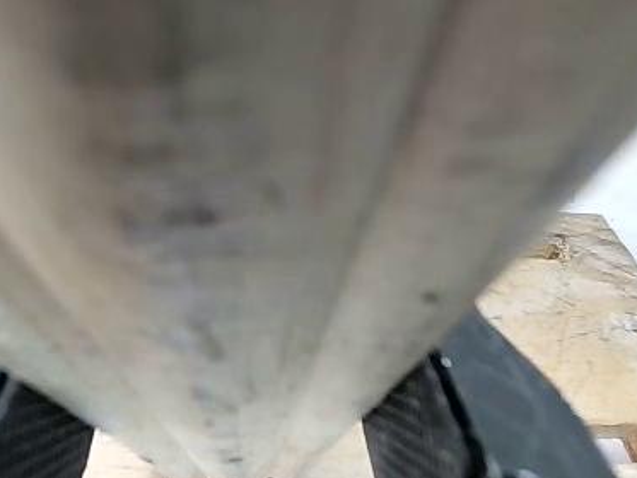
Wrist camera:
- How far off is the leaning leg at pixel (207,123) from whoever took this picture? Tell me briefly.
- From the viewpoint of this photo, the leaning leg at pixel (207,123) is 0.03 metres away.
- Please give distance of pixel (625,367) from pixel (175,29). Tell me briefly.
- The straight-line distance between pixel (625,367) and pixel (175,29) is 0.17 metres.
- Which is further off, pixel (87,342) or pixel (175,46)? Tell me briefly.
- In this photo, of pixel (87,342) and pixel (175,46), the more distant one is pixel (87,342).
